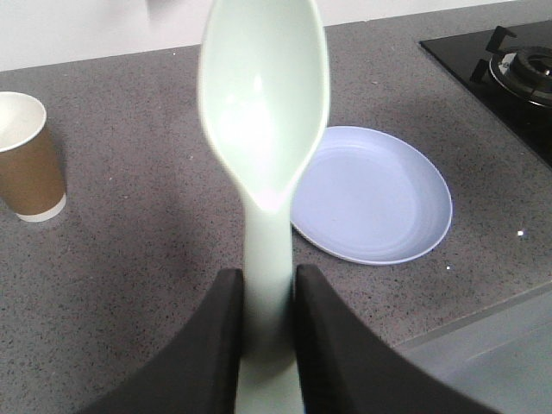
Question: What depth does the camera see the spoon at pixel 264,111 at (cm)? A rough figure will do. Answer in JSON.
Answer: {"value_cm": 13}

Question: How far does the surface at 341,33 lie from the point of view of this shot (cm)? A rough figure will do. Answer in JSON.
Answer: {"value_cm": 84}

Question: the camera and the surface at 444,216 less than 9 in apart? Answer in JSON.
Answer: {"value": false}

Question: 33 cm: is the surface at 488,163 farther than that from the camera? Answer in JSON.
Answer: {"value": true}

